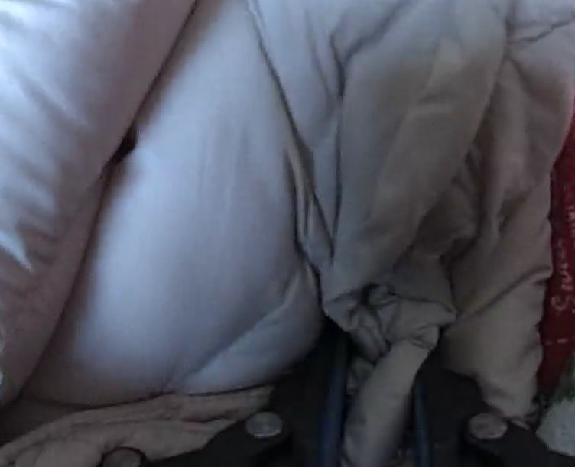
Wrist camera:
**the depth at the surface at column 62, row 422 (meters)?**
0.091 meters

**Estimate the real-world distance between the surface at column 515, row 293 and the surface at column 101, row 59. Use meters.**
0.108 meters

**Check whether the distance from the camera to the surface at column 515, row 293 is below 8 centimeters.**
no

